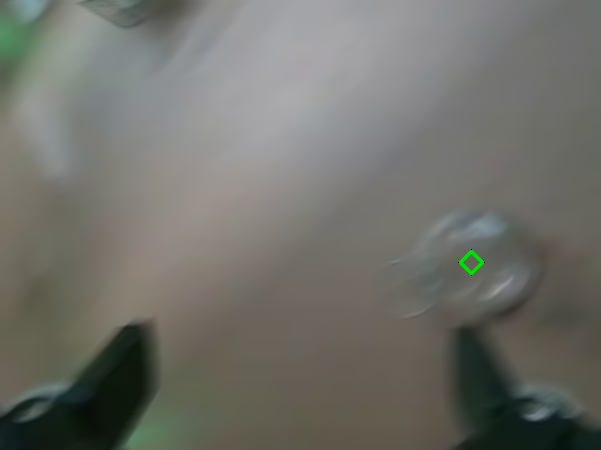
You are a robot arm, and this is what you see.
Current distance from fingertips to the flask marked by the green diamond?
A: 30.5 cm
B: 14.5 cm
A
